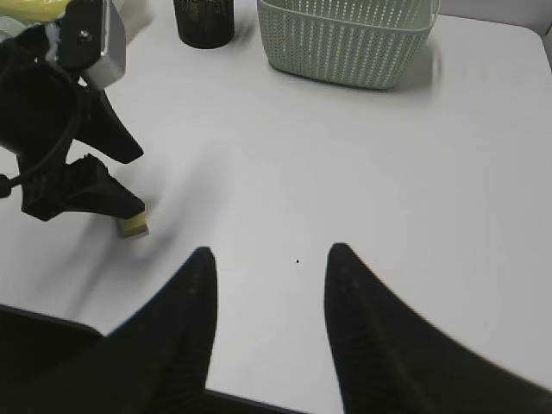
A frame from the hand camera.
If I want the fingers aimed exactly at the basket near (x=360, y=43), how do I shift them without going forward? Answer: 10.0 centimeters right / 2.9 centimeters up.
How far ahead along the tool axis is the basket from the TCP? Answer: 37.6 centimeters.
